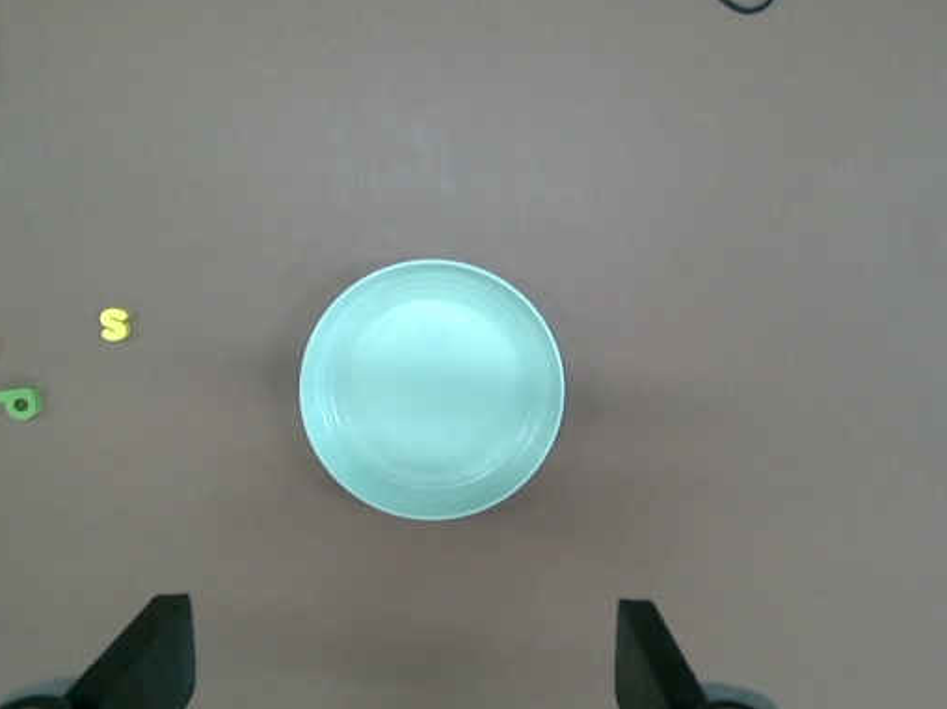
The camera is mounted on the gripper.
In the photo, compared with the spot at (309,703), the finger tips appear higher.
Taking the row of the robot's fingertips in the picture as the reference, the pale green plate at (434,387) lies above it.
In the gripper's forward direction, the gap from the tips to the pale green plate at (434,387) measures 15.7 in.
